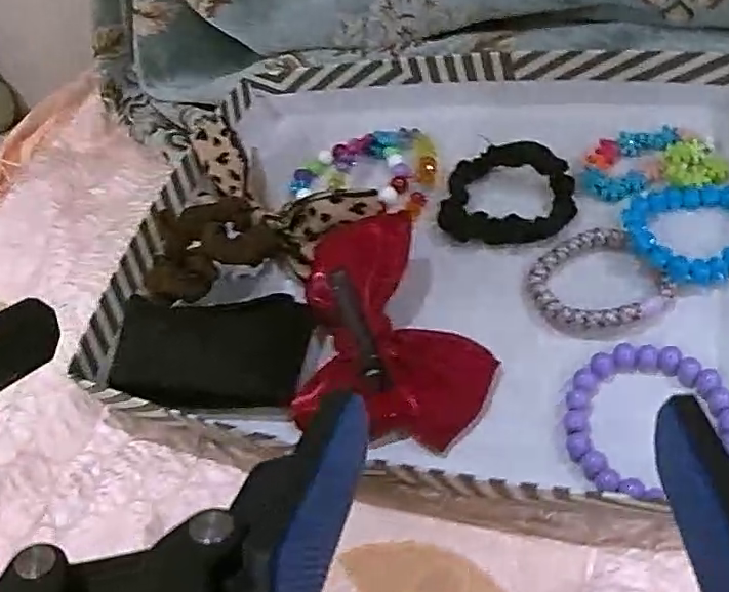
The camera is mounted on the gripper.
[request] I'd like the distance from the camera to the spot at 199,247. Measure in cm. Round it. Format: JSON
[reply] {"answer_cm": 31}
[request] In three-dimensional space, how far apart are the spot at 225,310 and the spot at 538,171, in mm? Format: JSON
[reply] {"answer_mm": 164}
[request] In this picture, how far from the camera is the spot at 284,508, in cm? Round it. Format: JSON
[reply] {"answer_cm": 9}
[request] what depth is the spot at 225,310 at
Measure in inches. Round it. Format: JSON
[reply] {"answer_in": 11}
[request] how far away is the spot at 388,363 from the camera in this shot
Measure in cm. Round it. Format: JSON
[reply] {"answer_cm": 25}
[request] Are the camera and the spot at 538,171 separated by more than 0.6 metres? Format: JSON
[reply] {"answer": false}
